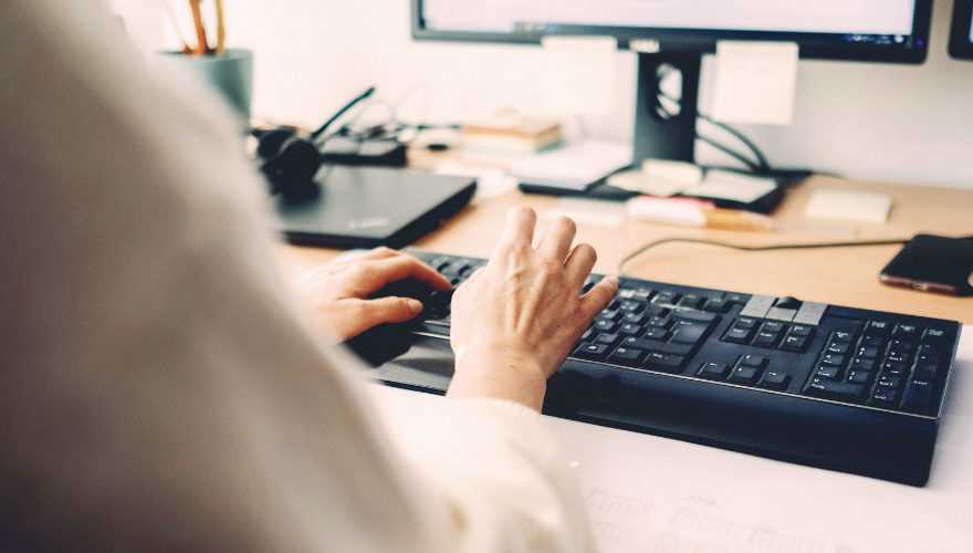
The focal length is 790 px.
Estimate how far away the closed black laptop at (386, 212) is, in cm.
91.4
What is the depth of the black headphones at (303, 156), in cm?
98.6
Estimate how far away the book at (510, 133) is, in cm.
117.4
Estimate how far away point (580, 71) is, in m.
1.034
